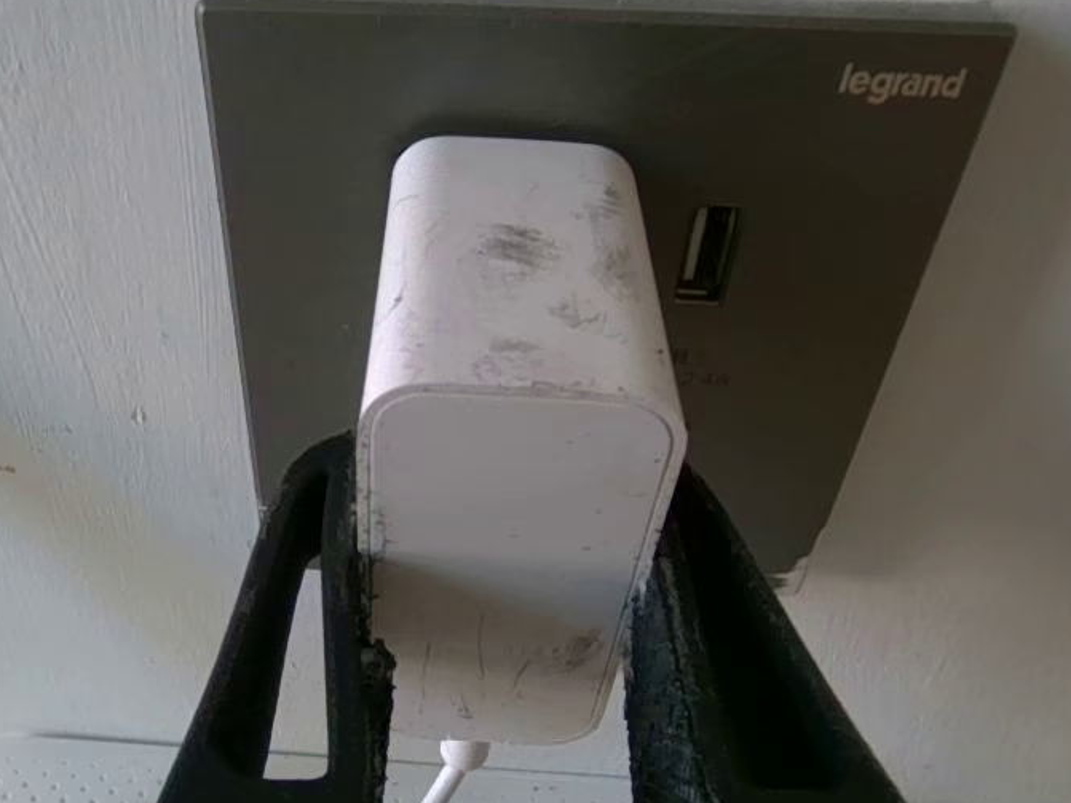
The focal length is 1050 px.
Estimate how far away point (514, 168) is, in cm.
11.4
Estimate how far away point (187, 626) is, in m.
0.194
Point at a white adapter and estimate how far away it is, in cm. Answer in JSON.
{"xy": [522, 411], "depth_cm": 9.4}
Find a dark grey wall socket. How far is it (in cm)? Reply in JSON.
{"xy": [786, 112], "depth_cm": 11.3}
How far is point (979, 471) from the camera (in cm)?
14.8
